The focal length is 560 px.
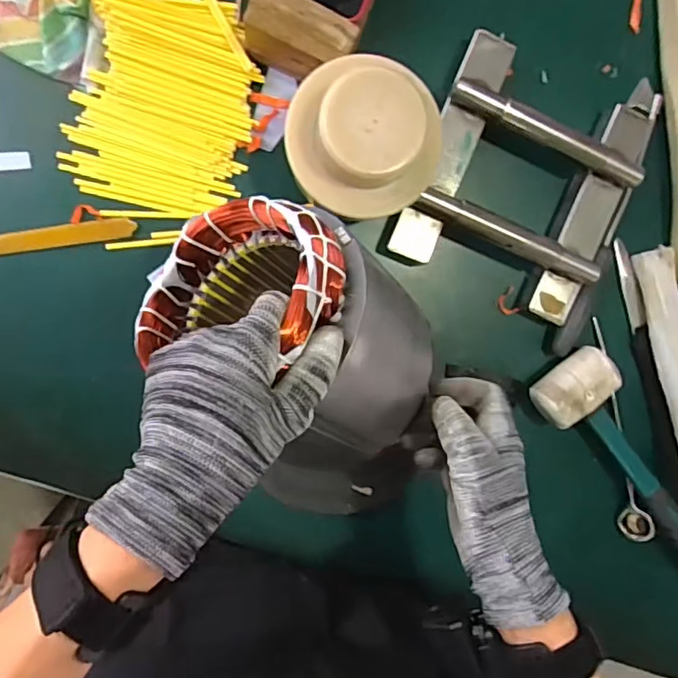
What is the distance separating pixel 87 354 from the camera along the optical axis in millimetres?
492

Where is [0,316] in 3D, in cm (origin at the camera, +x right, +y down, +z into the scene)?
(-28.5, -1.9, 47.4)

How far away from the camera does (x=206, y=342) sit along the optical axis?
0.268m

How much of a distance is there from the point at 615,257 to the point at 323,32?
324 mm

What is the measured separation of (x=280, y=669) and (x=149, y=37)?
1.528 ft

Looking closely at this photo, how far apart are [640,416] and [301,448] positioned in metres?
0.327

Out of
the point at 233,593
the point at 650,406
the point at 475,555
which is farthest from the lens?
the point at 650,406

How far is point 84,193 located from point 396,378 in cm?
30.7

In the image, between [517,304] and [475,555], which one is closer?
[475,555]

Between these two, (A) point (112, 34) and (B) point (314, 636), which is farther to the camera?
(A) point (112, 34)

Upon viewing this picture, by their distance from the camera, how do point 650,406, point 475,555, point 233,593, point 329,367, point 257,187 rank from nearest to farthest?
point 329,367, point 475,555, point 233,593, point 257,187, point 650,406

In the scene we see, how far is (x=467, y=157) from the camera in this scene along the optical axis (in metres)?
0.470

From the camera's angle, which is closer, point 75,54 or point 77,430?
point 75,54

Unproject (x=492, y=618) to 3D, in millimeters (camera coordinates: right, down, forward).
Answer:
(93, 169, 340)

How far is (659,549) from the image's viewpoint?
0.542m

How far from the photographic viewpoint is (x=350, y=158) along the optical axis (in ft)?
1.197

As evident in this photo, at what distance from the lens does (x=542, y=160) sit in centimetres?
52.2

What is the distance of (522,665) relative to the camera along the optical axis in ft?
1.071

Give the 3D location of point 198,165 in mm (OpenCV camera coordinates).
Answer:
(-118, -146, 469)

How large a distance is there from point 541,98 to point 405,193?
193 mm

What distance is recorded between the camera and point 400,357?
13.98 inches

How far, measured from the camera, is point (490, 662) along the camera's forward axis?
349 millimetres

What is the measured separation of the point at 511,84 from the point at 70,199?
1.295ft
